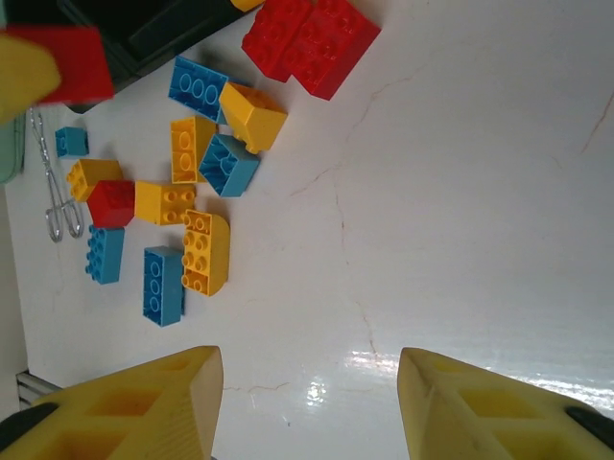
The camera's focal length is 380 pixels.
Q1. Splitting the picture with one vertical line so the blue brick at 228,167 and the red cube-like brick at 111,198 land on different sides, which side gets the red cube-like brick at 111,198: right or left?
A1. Left.

Q2. If the picture were rotated 90 degrees to the right, would the red cube-like brick at 111,198 sit above or below the blue brick at 228,167?
A2. Above.

